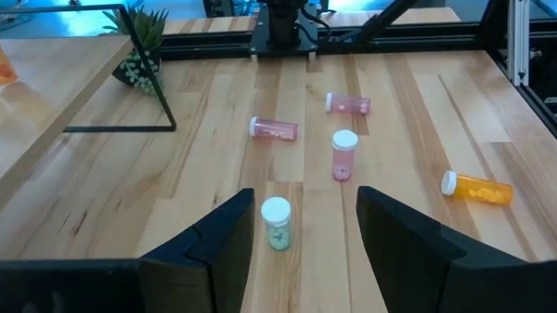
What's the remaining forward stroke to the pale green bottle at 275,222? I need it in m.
0.127 metres forward.
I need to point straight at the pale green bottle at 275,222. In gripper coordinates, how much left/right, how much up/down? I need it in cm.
Go 1.3 centimetres to the left and 9.4 centimetres down.
